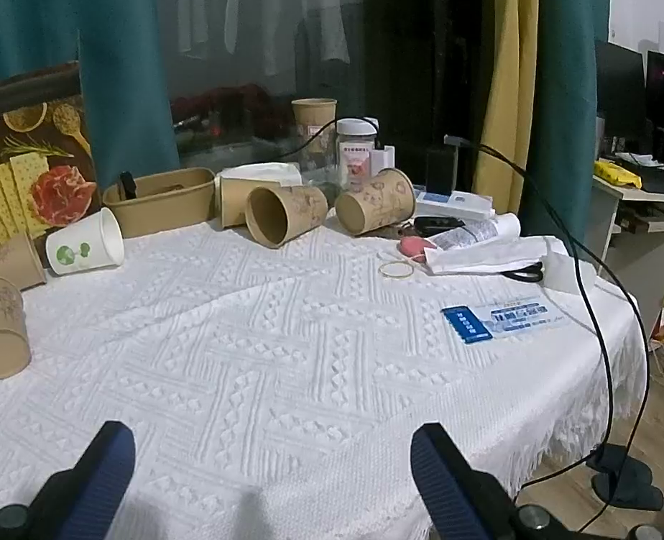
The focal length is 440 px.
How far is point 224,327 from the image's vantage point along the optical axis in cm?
38.0

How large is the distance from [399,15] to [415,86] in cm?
21.8

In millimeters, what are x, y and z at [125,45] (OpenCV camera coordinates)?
(-272, -321, 507)

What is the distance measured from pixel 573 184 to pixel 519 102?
8.85 inches

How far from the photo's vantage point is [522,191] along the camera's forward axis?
1041 mm

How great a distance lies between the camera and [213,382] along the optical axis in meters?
0.317

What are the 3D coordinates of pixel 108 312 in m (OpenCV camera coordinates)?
(-0.224, 0.040, 0.402)

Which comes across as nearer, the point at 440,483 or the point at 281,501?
the point at 440,483

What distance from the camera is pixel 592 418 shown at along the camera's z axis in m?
0.442

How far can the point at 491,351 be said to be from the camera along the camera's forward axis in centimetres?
34.9

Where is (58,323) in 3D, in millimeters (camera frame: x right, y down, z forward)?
(-277, 51, 384)

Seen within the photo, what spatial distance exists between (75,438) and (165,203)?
0.384m

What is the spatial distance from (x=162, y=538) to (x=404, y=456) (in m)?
0.156

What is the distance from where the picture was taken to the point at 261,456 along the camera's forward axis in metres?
0.258

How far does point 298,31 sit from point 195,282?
1.130 metres

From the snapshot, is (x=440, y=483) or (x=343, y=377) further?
(x=343, y=377)

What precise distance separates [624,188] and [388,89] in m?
0.714

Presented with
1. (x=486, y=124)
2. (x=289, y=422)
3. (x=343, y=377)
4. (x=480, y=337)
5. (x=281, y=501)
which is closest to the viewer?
(x=281, y=501)

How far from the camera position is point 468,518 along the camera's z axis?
0.076 meters

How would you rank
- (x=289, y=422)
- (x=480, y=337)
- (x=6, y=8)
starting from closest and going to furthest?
1. (x=289, y=422)
2. (x=480, y=337)
3. (x=6, y=8)

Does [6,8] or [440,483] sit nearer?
[440,483]

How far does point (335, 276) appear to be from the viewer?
46.3cm

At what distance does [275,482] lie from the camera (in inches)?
9.42
